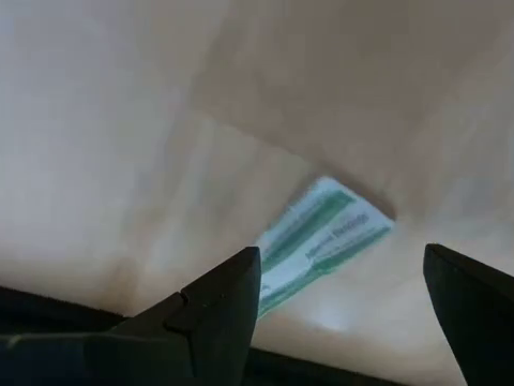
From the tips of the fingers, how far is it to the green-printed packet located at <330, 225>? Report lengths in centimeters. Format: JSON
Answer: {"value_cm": 1.0}
